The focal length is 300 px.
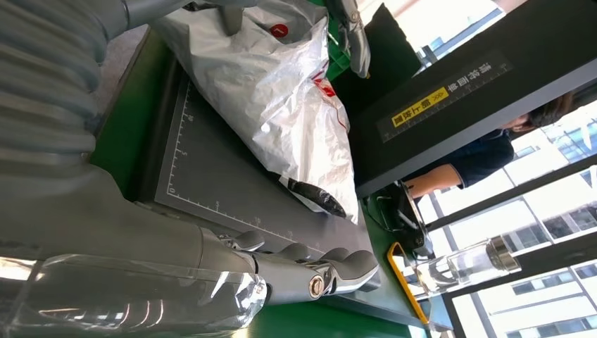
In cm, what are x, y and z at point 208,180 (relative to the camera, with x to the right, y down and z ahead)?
(-8.7, 0.8, 29.8)

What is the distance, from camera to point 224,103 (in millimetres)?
310

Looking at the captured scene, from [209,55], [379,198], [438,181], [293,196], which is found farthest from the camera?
[438,181]

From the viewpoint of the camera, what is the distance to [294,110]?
343 mm

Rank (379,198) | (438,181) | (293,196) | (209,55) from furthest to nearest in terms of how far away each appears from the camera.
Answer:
1. (438,181)
2. (379,198)
3. (293,196)
4. (209,55)

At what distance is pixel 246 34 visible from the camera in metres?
0.297

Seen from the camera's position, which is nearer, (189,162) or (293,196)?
(189,162)

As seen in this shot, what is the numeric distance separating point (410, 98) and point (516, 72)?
0.148m

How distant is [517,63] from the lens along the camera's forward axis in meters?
0.412

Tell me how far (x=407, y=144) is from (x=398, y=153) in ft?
0.063

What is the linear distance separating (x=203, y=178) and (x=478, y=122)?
1.227 ft

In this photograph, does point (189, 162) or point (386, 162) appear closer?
point (189, 162)

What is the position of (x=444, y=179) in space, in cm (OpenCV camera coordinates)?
(53.9, 2.6, 110.8)

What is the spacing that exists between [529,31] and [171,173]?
49.9cm

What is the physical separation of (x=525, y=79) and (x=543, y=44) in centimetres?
5.2

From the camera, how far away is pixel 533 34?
41.2cm

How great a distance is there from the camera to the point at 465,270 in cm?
63.3

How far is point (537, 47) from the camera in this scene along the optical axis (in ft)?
1.319

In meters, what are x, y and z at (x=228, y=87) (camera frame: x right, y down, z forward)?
(-0.068, -0.084, 0.300)

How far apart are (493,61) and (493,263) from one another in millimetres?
408

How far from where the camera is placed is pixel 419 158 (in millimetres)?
469

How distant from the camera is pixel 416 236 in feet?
2.195
